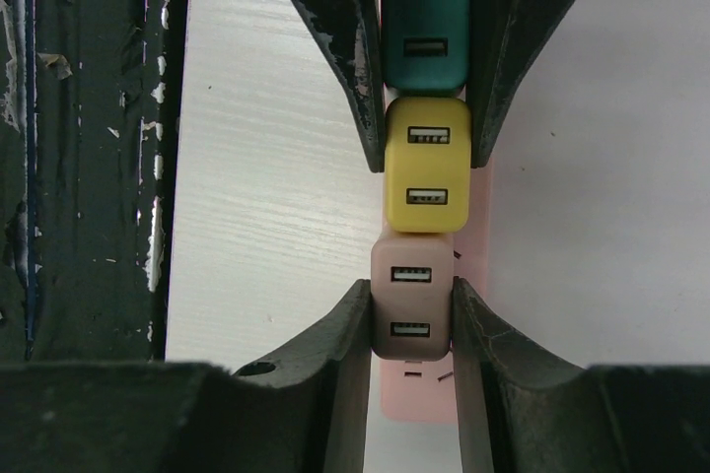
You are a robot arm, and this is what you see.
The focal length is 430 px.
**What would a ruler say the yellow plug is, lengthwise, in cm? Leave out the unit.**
3.9

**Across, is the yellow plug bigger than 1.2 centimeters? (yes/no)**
yes

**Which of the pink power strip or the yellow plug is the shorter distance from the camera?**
yellow plug

